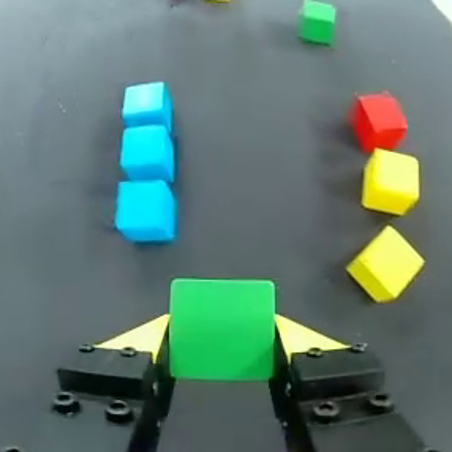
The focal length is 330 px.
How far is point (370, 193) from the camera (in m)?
0.204
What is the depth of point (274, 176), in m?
0.234
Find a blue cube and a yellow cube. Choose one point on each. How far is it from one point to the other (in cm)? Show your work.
Blue cube: at (147, 206), depth ≈ 19.6 cm
Yellow cube: at (389, 264), depth ≈ 17.1 cm
Offset in the image plane ≈ 14.5 cm
Depth offset = 19.6 - 17.1 = 2.5 cm
Straight-line distance = √(offset in the image plane² + depth offset²) = √(14.5² + 2.5²) = 14.7 cm
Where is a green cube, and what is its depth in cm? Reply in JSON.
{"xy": [222, 335], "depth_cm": 9.1}
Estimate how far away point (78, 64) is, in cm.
30.5
